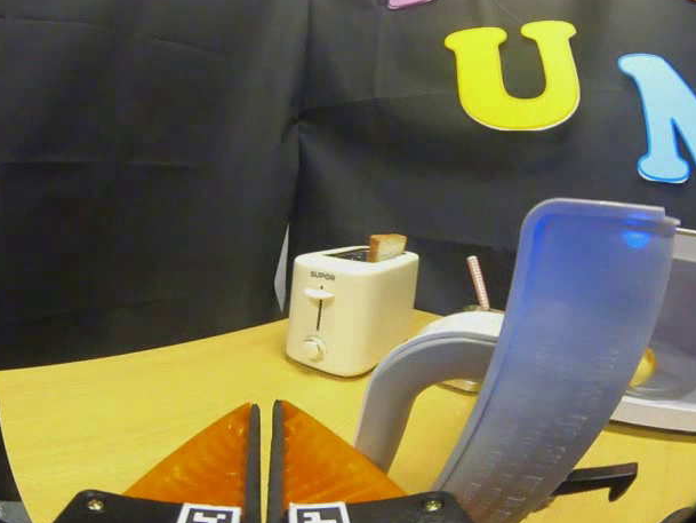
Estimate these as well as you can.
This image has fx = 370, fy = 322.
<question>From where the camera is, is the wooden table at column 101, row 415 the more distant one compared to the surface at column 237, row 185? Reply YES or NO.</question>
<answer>NO.</answer>
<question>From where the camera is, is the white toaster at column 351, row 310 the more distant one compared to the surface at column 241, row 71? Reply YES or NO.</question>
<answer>NO.</answer>
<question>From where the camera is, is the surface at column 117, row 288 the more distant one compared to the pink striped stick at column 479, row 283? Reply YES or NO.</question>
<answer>YES.</answer>
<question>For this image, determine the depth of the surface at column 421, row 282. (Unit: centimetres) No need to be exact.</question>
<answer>Looks like 78 centimetres.</answer>
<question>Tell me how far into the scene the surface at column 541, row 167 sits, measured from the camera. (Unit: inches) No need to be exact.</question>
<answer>Its depth is about 23 inches.</answer>
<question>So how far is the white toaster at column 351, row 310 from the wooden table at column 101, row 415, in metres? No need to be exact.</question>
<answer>It comes to 0.29 metres.</answer>
